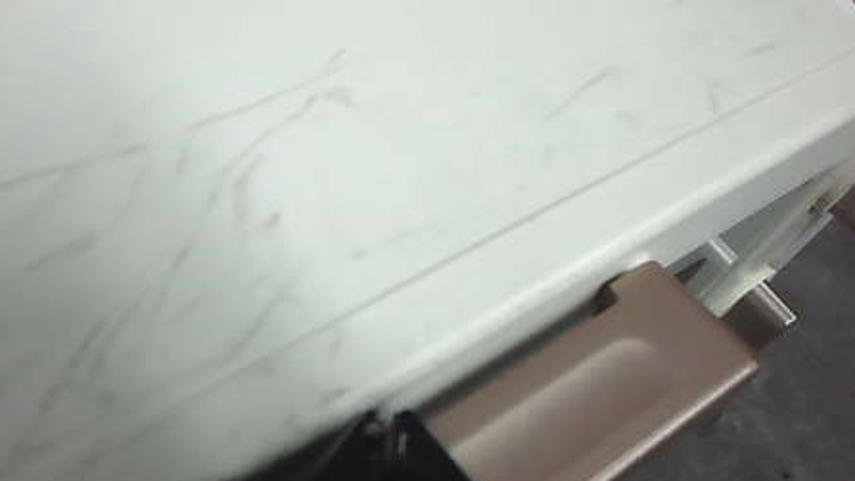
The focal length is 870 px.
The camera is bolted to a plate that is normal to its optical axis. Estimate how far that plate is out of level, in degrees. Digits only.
37
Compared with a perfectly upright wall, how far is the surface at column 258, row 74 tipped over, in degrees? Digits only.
89
